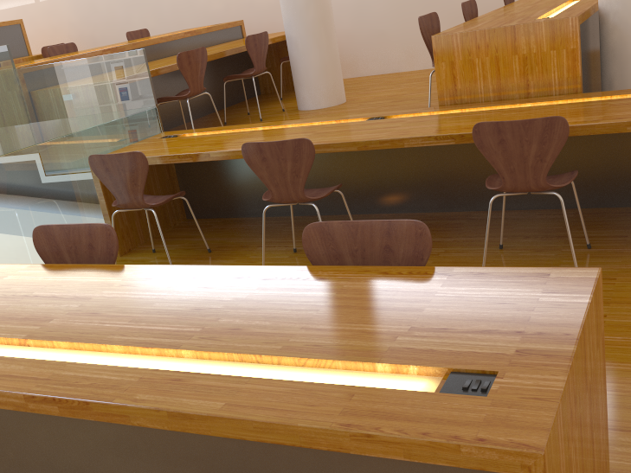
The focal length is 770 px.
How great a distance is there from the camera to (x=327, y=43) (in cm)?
648

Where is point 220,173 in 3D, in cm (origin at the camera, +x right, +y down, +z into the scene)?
(-62, -41, 504)

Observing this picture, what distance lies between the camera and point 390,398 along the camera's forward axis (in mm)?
1379

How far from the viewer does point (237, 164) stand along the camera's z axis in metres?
4.96

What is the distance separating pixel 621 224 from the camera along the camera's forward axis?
378 centimetres

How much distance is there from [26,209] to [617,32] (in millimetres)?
3374

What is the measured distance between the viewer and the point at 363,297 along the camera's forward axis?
1856 mm

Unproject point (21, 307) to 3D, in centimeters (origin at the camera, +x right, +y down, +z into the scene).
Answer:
(-85, 20, 220)

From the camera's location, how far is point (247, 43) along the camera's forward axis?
6.33 metres

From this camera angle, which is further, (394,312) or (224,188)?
(224,188)

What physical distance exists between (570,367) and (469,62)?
3.04m

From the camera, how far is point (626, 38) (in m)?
4.20

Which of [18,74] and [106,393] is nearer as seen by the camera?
[106,393]

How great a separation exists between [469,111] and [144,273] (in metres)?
2.25

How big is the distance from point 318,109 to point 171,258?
258 cm

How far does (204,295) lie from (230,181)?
9.97ft

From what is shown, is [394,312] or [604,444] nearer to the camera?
[394,312]

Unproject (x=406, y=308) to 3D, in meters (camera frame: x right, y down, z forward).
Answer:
(0.21, 0.16, 1.75)

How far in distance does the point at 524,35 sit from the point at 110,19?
6760mm

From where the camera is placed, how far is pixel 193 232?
4950 millimetres

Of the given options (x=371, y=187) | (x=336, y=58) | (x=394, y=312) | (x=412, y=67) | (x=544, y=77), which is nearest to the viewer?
(x=394, y=312)

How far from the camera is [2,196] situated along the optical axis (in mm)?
4112

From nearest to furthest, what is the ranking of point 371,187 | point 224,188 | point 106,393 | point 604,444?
point 106,393 < point 604,444 < point 371,187 < point 224,188
